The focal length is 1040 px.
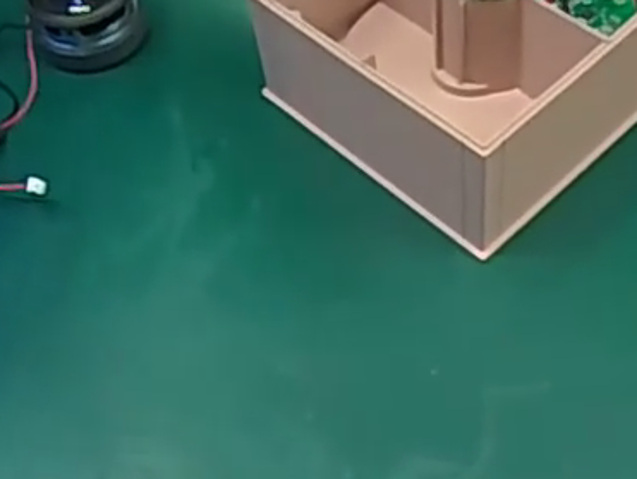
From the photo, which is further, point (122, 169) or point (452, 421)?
point (122, 169)

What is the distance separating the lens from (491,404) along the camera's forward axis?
0.29m

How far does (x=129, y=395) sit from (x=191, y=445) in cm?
2.4

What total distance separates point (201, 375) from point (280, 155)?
0.08 meters

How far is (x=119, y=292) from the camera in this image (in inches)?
12.68

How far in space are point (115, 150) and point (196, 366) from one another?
8.9 centimetres

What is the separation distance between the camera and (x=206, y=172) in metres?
0.34

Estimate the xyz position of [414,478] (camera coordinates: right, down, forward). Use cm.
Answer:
(2.6, 6.4, 28.4)

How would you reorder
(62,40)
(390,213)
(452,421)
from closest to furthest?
(452,421) → (390,213) → (62,40)

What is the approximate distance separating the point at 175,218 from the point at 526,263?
11.1 cm

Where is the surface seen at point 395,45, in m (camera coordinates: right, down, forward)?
(0.027, -0.067, 0.358)

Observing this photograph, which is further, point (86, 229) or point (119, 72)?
point (119, 72)

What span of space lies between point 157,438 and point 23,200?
9.8 cm

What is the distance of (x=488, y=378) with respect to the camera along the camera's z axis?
29.7 centimetres

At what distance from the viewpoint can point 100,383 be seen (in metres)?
0.30

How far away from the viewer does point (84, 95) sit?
36.9 centimetres

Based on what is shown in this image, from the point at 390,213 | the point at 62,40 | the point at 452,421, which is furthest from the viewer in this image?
the point at 62,40

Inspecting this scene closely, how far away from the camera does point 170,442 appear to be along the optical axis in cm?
29.4

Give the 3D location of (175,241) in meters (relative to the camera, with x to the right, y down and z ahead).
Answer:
(-0.045, 0.001, 0.330)

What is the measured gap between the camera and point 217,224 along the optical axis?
0.33 m

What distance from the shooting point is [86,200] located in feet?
1.12

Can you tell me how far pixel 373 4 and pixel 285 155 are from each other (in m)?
0.07

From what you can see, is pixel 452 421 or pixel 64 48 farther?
pixel 64 48
